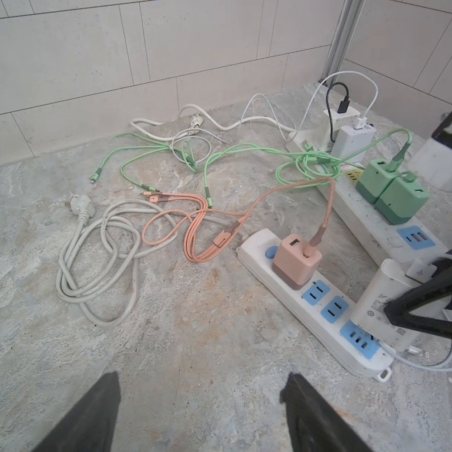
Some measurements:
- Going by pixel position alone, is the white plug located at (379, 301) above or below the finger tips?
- The white plug located at (379, 301) appears above the finger tips in the photo.
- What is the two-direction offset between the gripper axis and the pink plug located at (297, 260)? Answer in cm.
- The sideways and vertical offset from the gripper's axis to the pink plug located at (297, 260) is 9.9 centimetres to the right and 5.2 centimetres down.
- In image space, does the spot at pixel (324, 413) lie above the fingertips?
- No.
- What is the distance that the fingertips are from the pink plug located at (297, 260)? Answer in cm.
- 19.8 centimetres from the fingertips.
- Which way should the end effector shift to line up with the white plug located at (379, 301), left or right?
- Going by the photo, right.
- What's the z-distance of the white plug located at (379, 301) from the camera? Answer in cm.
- It's about 22.5 centimetres away.
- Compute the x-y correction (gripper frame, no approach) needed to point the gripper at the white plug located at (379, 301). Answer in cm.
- Move the gripper 15.7 centimetres to the right and 6.2 centimetres down.
